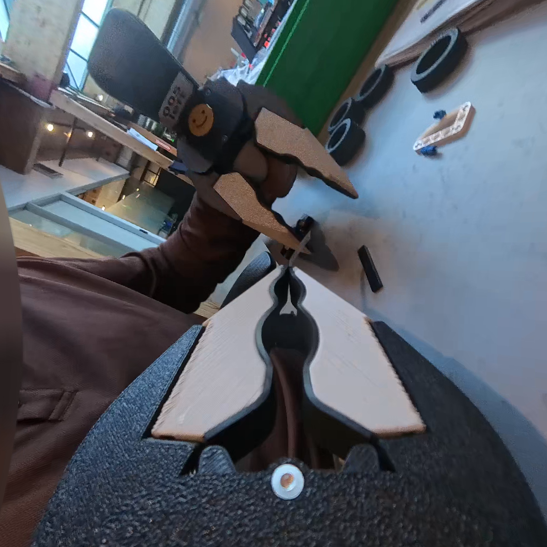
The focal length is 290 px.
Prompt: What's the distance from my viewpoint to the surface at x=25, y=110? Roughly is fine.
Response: 441cm.

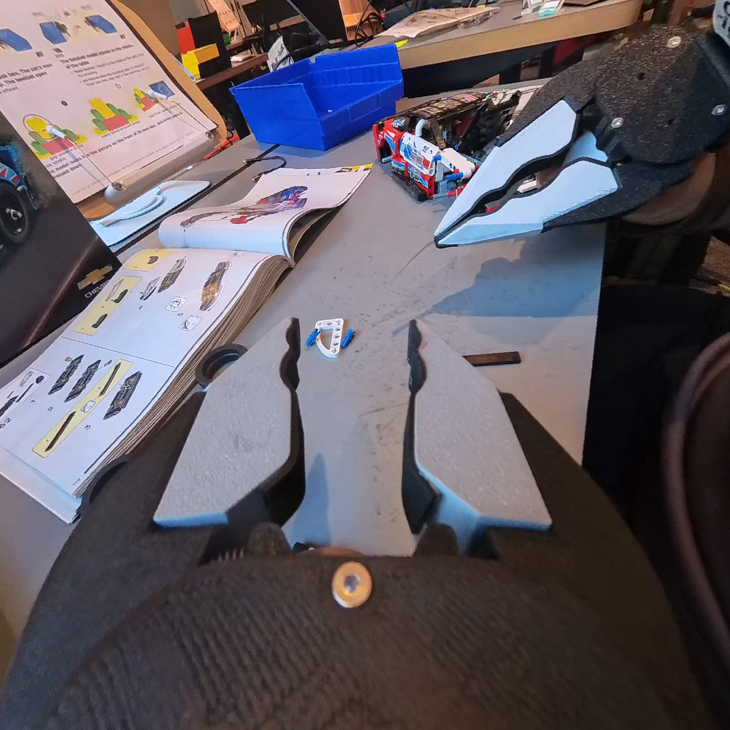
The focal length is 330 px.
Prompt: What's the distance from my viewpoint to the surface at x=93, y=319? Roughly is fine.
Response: 32cm.

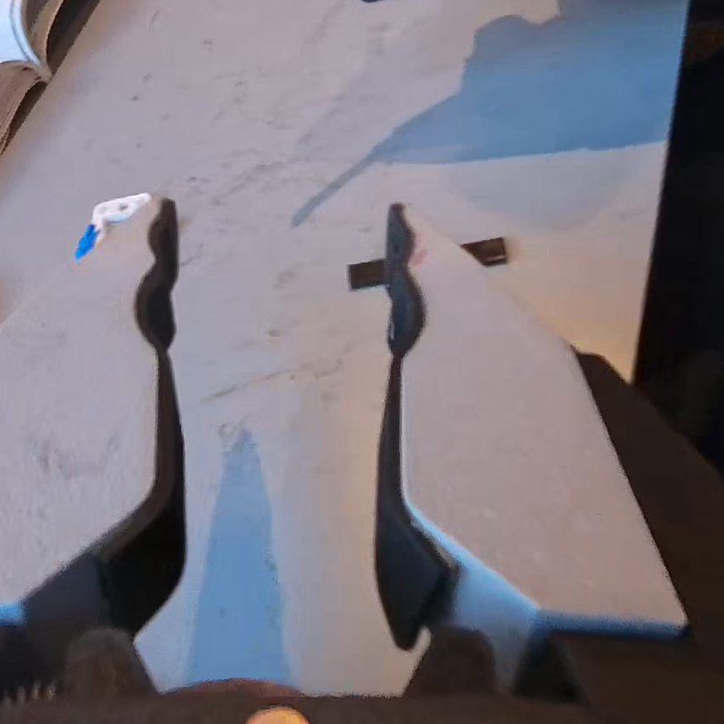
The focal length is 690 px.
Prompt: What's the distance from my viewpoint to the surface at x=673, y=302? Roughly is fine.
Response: 30cm.

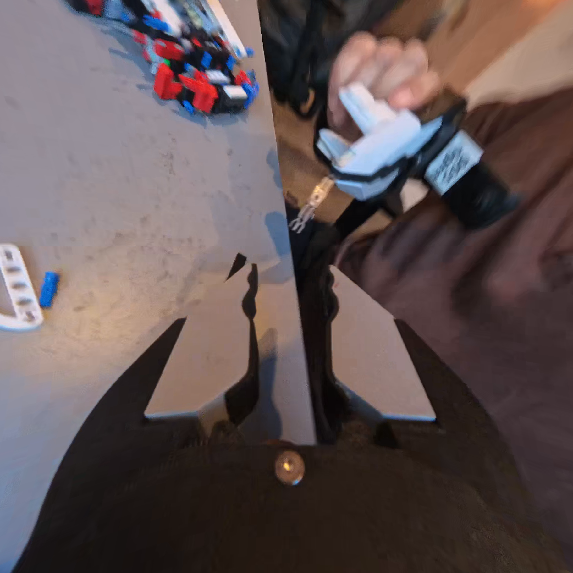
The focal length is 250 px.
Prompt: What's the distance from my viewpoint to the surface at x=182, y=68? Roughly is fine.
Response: 22cm.

